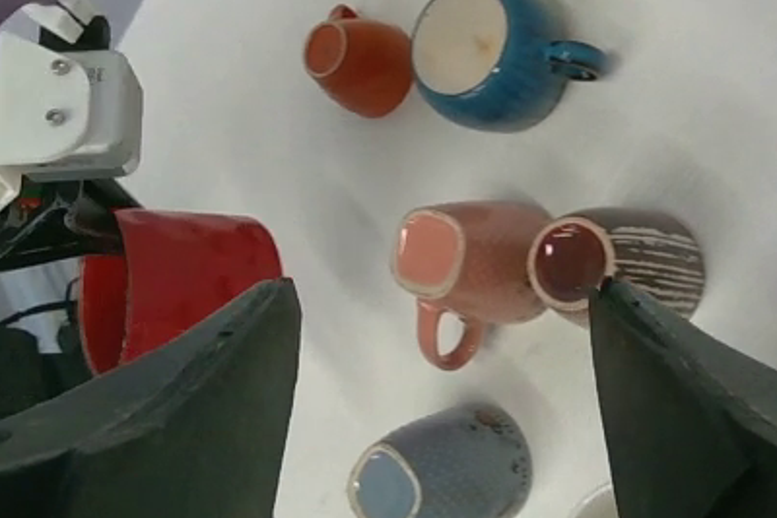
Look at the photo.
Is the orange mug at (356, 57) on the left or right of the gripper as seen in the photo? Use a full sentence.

To center on the orange mug at (356, 57), the arm must translate left.

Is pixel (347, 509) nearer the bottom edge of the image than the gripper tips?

Yes.

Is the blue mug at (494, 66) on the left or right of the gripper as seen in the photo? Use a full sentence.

To center on the blue mug at (494, 66), the arm must translate right.

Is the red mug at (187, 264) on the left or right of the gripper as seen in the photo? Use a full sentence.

To center on the red mug at (187, 264), the arm must translate left.

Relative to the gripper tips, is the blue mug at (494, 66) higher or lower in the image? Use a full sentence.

In the image, the blue mug at (494, 66) appears higher than the gripper tips.

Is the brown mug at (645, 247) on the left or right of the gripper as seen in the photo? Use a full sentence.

To center on the brown mug at (645, 247), the arm must translate right.

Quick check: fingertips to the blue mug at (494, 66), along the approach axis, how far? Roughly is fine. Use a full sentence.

For the fingertips to be even with the blue mug at (494, 66), the arm must advance 0.23 m.

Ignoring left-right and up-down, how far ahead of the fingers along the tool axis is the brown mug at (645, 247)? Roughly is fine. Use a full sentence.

Along where the gripper points, the separation between its tips and the brown mug at (645, 247) is 0.12 m.

